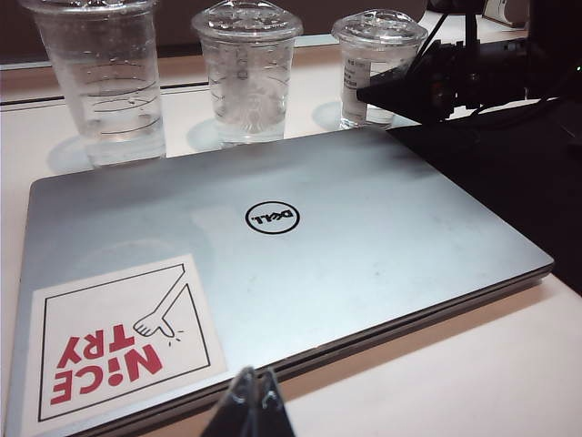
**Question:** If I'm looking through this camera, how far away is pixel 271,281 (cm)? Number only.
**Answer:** 25.3

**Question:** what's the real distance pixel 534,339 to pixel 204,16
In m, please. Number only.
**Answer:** 0.344

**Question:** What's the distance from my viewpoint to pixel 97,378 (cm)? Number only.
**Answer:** 19.8

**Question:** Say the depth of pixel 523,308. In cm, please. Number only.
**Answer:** 27.2

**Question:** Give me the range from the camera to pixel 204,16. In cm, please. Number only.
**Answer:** 35.0

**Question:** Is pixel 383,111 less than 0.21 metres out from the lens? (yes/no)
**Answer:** no

